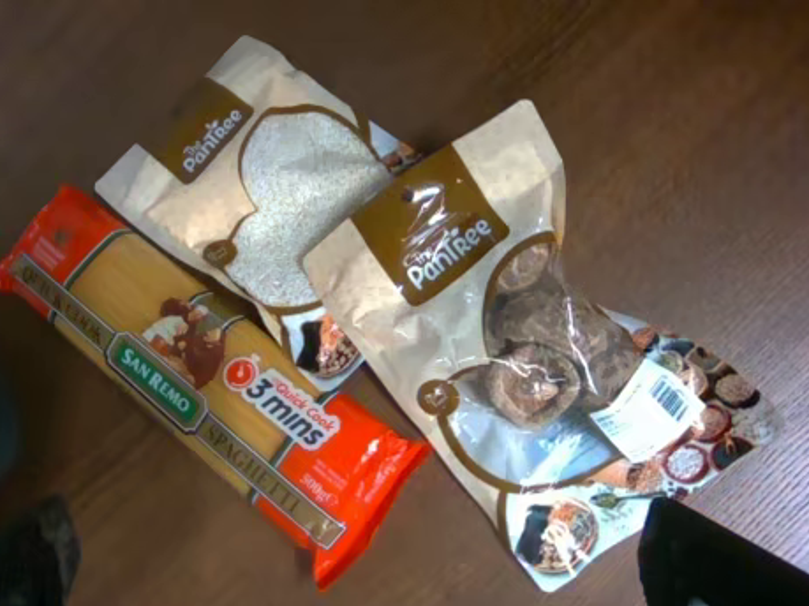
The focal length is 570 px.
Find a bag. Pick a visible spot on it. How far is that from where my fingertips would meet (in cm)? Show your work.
Where the fingertips would meet: at (358, 526), depth: about 9.5 cm
Bag: at (272, 159), depth: about 37.1 cm
Ahead = object depth - fingertip depth = 37.1 - 9.5 = 27.6 cm
Right of the fingertips: about -5.7 cm
Down from the fingertips: about -13.7 cm
Total distance = sqrt(ahead^2 + right^2 + down^2) = sqrt(27.6^2 + (-5.7)^2 + (-13.7)^2) = 31.3 cm
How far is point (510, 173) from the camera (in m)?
0.31
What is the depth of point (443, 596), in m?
0.32
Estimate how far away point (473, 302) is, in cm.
31.4
